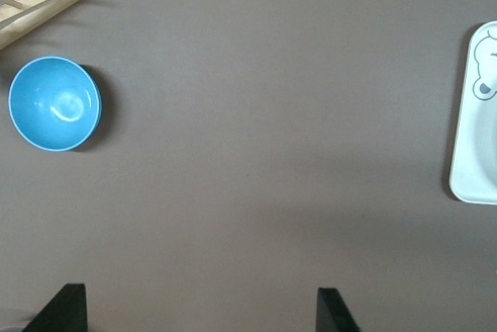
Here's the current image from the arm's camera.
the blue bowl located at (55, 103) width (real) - 13 centimetres.
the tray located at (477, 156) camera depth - 59 centimetres.
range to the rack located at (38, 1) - 54 centimetres.
